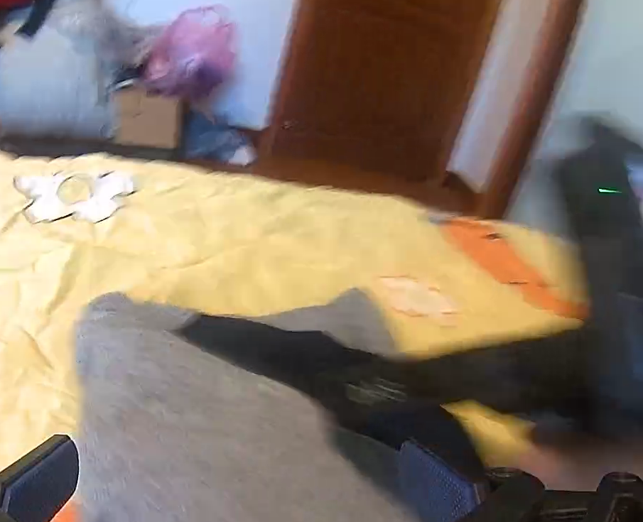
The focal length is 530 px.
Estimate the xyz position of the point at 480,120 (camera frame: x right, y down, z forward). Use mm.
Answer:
(741, -649, 2318)

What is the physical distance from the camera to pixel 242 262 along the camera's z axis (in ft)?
1.154

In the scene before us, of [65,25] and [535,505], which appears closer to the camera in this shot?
[535,505]

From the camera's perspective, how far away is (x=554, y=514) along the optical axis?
0.272 feet

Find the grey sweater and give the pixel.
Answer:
(204, 451)

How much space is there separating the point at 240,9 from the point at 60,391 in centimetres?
196.6

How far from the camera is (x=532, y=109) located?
45.97 inches

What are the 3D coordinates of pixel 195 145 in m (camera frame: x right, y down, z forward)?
(-0.446, -0.424, 1.855)

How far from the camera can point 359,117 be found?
223.4 centimetres

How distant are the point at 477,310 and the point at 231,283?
7.52 inches

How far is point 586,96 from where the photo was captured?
1.071 metres

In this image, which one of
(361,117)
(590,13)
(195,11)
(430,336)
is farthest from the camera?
(361,117)

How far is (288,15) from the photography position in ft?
6.417

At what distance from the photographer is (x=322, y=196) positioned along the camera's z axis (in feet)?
1.605

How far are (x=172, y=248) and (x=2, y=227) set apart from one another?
0.386ft

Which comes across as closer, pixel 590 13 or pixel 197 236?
pixel 197 236

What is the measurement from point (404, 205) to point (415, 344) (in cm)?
22.2

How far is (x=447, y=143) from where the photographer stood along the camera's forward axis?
2.426m
